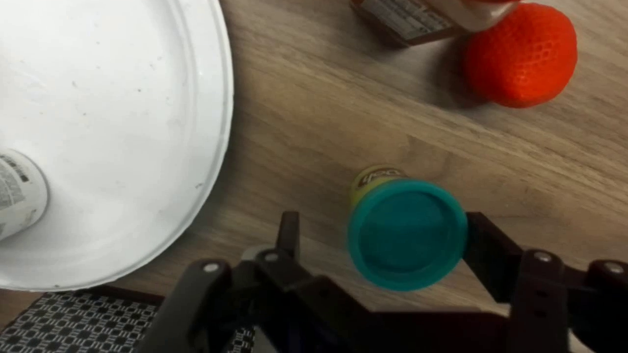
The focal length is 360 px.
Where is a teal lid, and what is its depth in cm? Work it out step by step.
Position in the image: (408, 217)
Opposite edges: (348, 234), (466, 234)
Apparent size = 466 − 348 = 118 px
True size ≈ 5.1 cm
Depth = focal length × true size ÷ apparent size = 360 × 5.1 ÷ 118 = 15.6 cm
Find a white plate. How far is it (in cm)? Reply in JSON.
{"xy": [116, 74], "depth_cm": 17.9}
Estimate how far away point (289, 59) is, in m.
0.181
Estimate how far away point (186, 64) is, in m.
0.168
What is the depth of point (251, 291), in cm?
11.2
